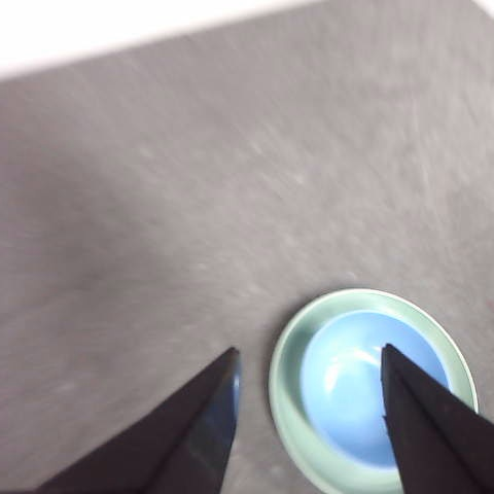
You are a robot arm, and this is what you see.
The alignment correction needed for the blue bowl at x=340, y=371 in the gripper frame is 2.6cm right and 20.2cm down.
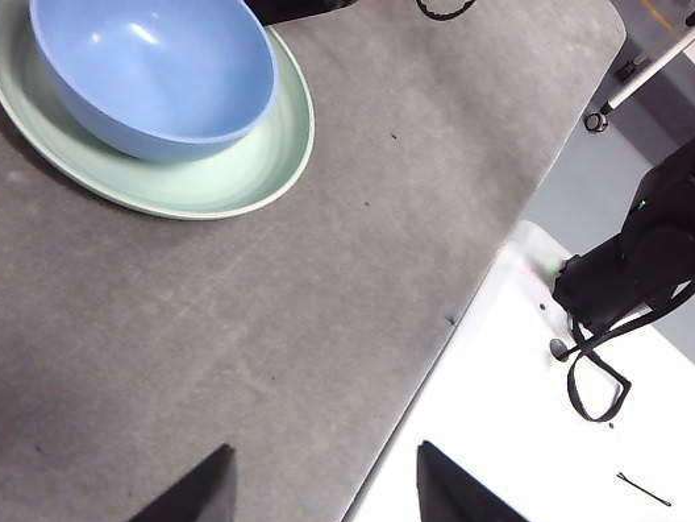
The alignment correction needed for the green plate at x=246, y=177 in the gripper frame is 5.5cm left and 1.9cm up.
